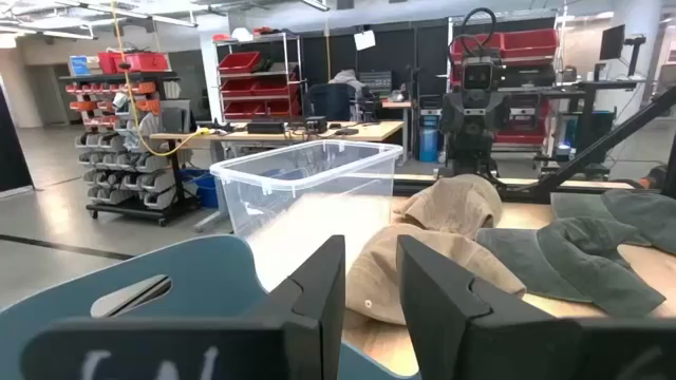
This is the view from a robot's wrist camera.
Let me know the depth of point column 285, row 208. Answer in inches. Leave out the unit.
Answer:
16.8
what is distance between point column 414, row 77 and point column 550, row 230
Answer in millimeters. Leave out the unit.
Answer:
4151
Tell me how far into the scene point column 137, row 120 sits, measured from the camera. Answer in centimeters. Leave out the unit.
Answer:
305.0
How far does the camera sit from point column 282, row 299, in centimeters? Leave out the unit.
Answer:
6.6
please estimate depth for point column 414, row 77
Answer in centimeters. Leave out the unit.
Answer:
426.2
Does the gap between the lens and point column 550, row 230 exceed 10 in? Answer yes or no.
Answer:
Yes.
